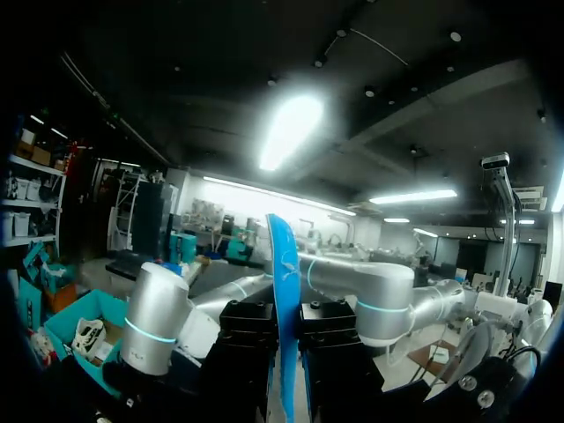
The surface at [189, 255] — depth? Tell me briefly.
Along the camera's viewing axis, the surface at [189, 255] is 179.0 centimetres out.
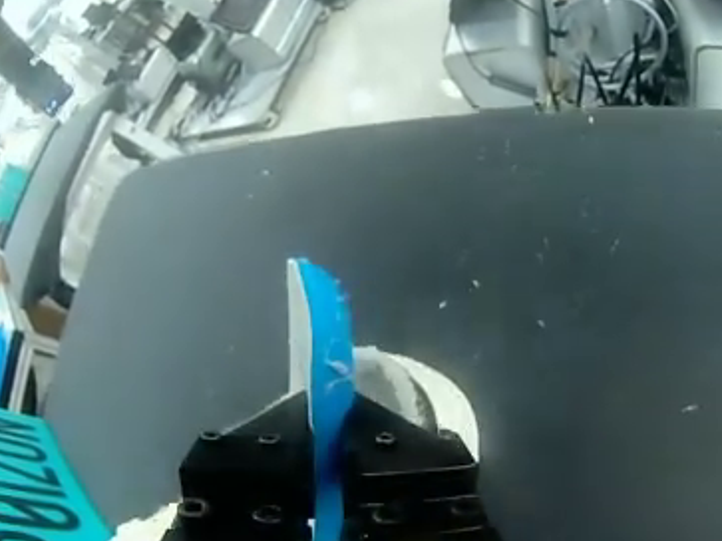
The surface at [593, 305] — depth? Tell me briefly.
Along the camera's viewing axis, the surface at [593, 305] is 15.3 centimetres out.
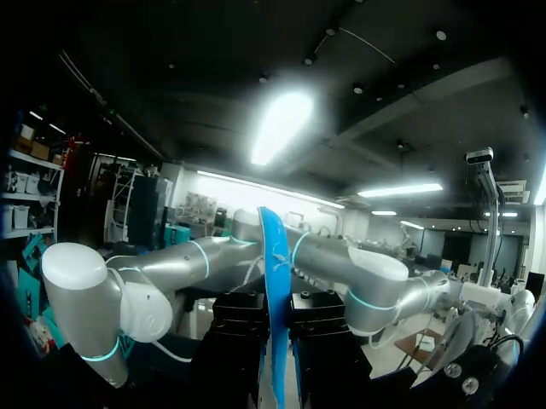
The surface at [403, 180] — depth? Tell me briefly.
Along the camera's viewing axis, the surface at [403, 180] is 384.5 centimetres out.
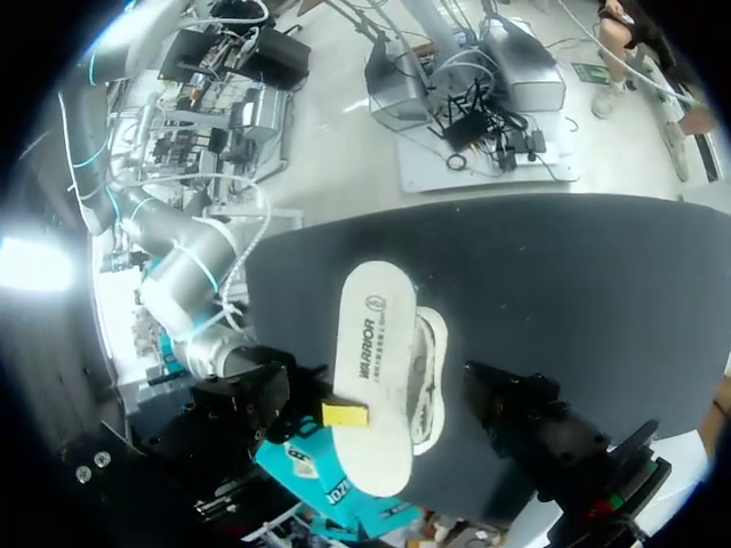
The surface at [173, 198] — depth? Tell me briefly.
Along the camera's viewing axis, the surface at [173, 198] is 277.1 centimetres out.
